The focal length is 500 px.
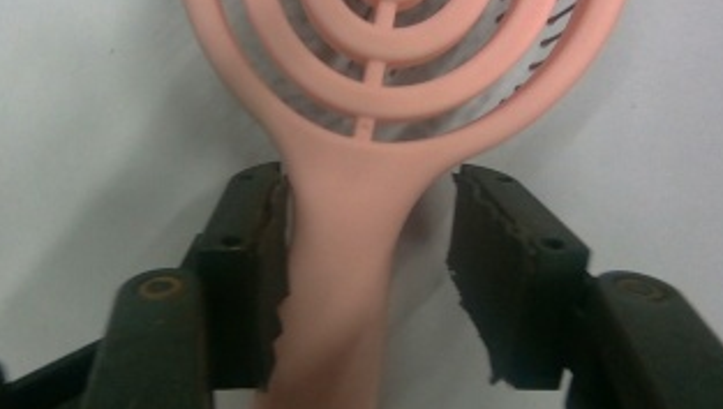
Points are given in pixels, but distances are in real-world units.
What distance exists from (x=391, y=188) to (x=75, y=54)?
8.7 cm

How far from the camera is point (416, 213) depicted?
0.119 metres

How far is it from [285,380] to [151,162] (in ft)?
0.205

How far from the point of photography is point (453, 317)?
12.1cm

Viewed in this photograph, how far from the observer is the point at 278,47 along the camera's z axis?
0.254 ft

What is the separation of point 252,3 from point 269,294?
0.150 feet

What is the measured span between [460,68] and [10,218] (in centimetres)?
11.2

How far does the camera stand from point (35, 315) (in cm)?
12.0

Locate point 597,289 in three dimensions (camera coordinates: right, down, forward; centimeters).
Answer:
(3.1, 1.1, 7.0)

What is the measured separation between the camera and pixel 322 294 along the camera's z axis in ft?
0.281

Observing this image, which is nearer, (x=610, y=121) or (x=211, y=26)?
(x=211, y=26)

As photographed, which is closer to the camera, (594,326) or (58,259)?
(594,326)

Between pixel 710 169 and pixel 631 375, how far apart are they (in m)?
0.082

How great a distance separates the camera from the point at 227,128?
0.116 m

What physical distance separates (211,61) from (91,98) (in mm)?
55

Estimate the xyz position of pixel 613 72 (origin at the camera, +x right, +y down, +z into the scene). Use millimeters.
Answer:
(57, -30, 117)

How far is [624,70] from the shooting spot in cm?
11.7

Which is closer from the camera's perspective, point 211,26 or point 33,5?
point 211,26

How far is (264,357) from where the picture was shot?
0.076 meters

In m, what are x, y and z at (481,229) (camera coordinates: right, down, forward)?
(0.020, 0.004, 0.087)

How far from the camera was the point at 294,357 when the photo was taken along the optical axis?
0.284 feet
